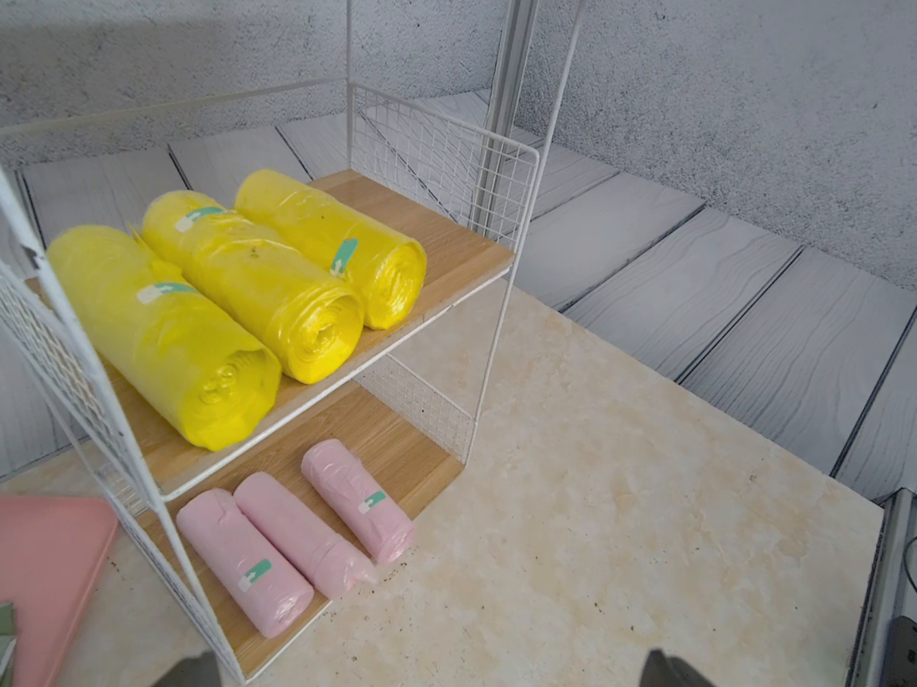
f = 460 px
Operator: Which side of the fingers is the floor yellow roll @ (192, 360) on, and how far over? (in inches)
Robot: Left: 3.7 inches.
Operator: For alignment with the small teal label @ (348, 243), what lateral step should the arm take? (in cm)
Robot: Left: 3.9 centimetres.
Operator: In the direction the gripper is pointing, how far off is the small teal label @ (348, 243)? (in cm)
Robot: About 21.1 centimetres.
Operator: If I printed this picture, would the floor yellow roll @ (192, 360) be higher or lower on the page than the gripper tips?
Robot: Higher.
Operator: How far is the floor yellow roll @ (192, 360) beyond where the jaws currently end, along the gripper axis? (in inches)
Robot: About 4.6 inches.
